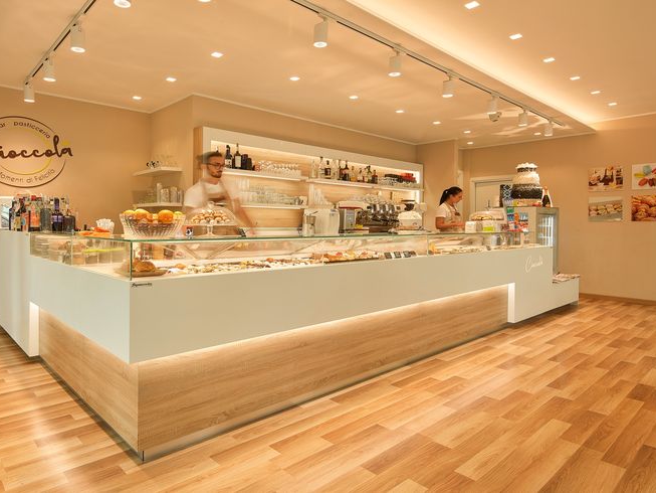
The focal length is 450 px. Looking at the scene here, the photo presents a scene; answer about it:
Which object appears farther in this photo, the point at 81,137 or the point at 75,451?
the point at 81,137

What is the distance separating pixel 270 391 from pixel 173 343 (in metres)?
0.84

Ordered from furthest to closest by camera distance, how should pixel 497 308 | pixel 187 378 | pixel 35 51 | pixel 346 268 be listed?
pixel 497 308 → pixel 35 51 → pixel 346 268 → pixel 187 378

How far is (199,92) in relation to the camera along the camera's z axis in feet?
18.8

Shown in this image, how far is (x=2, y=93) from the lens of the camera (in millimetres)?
5528

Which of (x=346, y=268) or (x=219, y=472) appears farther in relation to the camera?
(x=346, y=268)

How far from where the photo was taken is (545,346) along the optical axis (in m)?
4.80

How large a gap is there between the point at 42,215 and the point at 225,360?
8.79 feet

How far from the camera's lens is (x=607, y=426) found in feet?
9.59

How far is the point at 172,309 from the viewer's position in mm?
2334

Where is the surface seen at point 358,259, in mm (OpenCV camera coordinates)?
(232, 97, 3494)

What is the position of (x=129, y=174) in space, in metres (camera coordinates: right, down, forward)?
(-2.98, -1.07, 6.61)

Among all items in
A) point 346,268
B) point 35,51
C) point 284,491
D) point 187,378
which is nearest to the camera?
point 284,491

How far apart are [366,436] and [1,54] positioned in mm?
5112

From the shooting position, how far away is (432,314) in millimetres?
4292

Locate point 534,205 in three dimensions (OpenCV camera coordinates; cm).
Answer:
(332, -66, 732)

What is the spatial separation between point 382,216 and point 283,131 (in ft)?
9.21

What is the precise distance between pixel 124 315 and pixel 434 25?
12.5ft

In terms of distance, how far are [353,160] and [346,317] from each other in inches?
197

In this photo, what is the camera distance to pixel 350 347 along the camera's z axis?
3.44 meters

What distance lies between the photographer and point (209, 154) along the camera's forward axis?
4.22 metres

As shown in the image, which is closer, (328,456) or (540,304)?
(328,456)

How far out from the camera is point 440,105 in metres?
6.48
